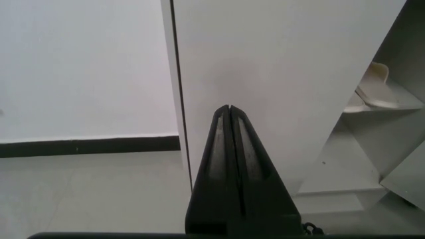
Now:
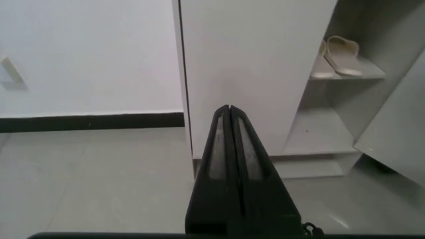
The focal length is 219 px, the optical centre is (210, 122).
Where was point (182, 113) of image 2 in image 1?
[178, 136]
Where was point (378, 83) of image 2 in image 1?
[411, 113]
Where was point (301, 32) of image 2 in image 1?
[335, 67]
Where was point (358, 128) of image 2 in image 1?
[385, 163]
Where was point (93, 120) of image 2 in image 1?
[80, 145]
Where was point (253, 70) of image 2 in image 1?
[268, 111]
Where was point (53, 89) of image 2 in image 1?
[32, 112]
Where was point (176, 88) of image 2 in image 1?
[173, 111]
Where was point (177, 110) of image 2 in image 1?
[173, 133]
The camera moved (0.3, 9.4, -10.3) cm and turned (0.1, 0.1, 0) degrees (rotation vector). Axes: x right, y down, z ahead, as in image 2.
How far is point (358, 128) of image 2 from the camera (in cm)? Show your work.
In image 1: (385, 163)
Lens distortion: small
Without the rotation = (385, 163) rotated by (-0.1, -0.1, 0) degrees = (384, 163)
Shift in y = 163 - 128 = 35 px
Pixels from centre = 163 - 122 = 41 px
Depth = (focal length * move down - pixels from centre * move ahead) / shift = (219 * 9.4 - 41 * (-10.3)) / 35 = (2058.6 - (-422.3)) / 35 = 2480.9 / 35 = 70.9 cm
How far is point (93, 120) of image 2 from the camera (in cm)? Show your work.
In image 1: (80, 145)
Lens distortion: small
Without the rotation = (80, 145) rotated by (-0.1, -0.1, 0) degrees = (79, 145)
Shift in y = 145 - 120 = 25 px
Pixels from centre = 145 - 122 = 23 px
Depth = (focal length * move down - pixels from centre * move ahead) / shift = (219 * 9.4 - 23 * (-10.3)) / 25 = (2058.6 - (-236.9)) / 25 = 2295.5 / 25 = 91.8 cm
